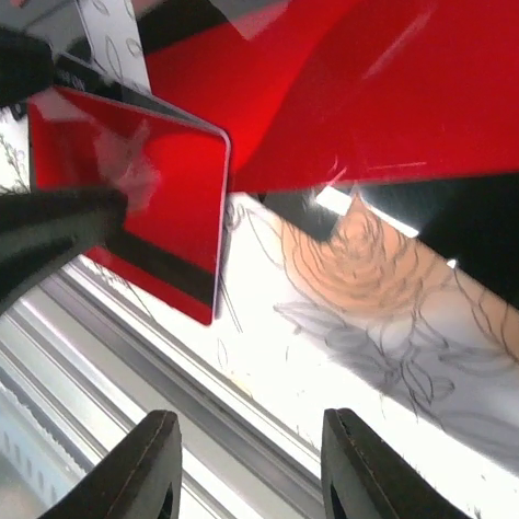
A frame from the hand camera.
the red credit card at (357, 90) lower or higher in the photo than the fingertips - Higher.
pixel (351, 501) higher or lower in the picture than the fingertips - Lower.
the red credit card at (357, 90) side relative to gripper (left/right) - Right.
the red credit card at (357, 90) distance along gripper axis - 1in.
